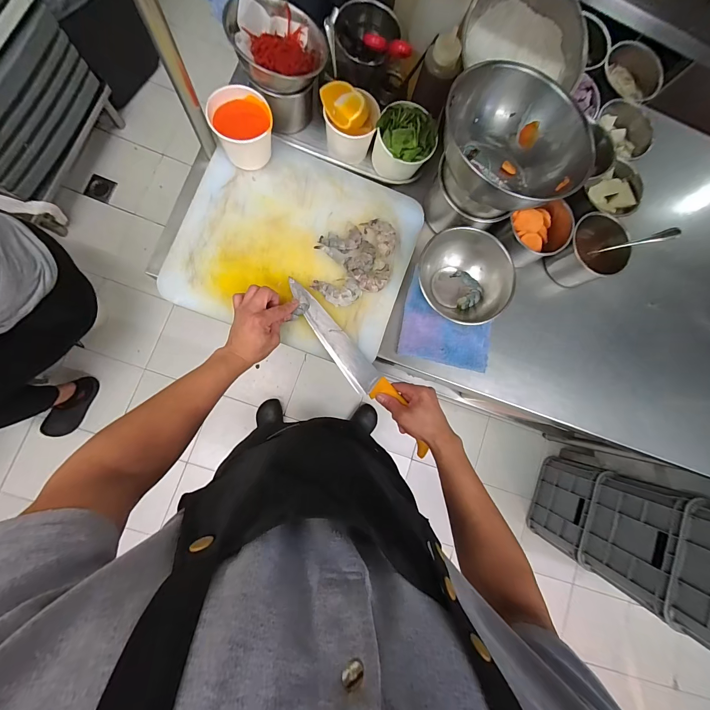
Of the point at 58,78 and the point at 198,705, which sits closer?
the point at 198,705

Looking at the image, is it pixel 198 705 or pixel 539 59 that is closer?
pixel 198 705

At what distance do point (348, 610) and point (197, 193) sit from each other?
0.622 metres

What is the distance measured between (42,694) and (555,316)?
0.733 m

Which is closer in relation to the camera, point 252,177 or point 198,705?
point 198,705

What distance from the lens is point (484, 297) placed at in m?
0.584

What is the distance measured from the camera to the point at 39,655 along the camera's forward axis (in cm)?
13.9

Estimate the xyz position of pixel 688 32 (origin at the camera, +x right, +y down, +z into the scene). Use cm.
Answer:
(128.2, -124.0, 122.7)

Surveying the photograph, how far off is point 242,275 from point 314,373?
858 millimetres

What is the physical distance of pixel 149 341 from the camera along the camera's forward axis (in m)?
1.302

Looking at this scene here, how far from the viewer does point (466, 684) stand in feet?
0.596

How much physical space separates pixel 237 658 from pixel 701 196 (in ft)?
8.047

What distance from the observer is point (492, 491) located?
55.48 inches

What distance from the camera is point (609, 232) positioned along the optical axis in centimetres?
58.8

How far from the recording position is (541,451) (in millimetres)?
1434

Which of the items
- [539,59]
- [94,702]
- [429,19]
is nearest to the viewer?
[94,702]

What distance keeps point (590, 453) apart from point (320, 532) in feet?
4.697

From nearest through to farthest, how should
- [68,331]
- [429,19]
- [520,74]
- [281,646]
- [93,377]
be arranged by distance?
1. [281,646]
2. [520,74]
3. [429,19]
4. [68,331]
5. [93,377]

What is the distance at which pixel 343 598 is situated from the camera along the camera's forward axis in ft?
0.673

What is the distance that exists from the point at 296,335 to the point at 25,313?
836 millimetres

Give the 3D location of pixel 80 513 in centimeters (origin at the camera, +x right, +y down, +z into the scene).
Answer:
(-20.5, 11.8, 23.8)

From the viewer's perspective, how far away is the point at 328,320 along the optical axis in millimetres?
545

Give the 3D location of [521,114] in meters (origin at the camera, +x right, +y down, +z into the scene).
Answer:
(0.255, -0.369, 0.489)
